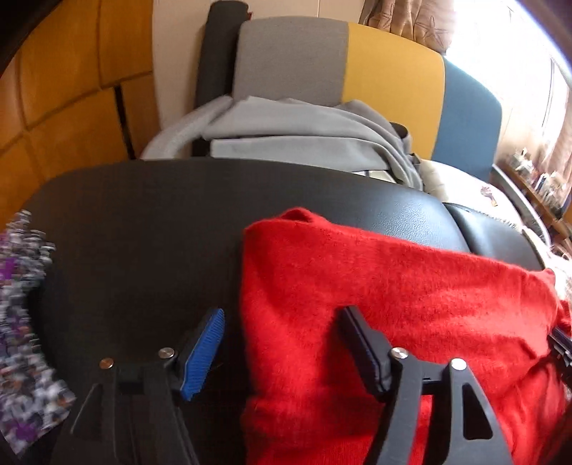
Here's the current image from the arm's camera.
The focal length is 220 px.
1. What's the z-distance of the red sweater at (411, 286) from the camera? I need it in cm. Leave out the unit.
11.4
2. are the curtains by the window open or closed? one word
Open
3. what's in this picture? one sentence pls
A gripper camera view of a red piece of fabric on a black padded surface, with a grey cloth and a chair-like backrest behind it.
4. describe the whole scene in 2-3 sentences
A bright red cloth lies on a black padded surface, with dark gripper parts in front of it, one with a blue tip. Behind it are a grey cloth and a rounded backrest with grey, yellow and blue panels. There are orange-brown panels on the left, a patterned purple and grey fabric at the left edge, and a bright window with curtains at upper right.
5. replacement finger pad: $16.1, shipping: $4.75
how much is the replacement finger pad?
$16.1
